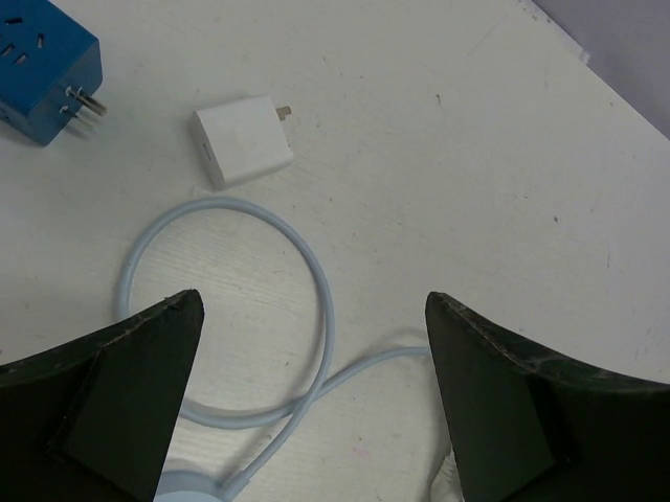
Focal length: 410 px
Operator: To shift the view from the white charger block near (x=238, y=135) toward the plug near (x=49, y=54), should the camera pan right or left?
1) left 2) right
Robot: 1)
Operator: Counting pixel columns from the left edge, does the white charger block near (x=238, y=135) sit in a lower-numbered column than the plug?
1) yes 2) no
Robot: 2)
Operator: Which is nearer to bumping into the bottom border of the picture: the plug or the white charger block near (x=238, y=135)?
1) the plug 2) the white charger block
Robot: 2)
